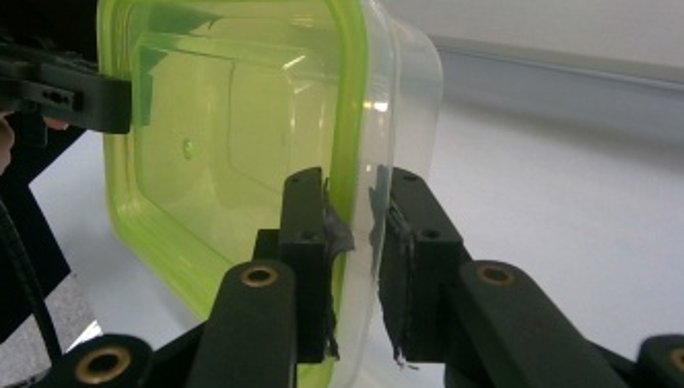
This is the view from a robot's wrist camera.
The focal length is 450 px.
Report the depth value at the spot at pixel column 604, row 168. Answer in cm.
21.7 cm
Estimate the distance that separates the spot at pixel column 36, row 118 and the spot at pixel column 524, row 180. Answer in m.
0.254 m
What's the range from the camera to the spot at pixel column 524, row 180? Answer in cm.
23.1 cm
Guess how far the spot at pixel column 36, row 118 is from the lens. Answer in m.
0.223 m
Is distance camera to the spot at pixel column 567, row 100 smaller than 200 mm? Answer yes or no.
No
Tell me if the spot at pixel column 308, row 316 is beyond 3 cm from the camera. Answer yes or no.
Yes
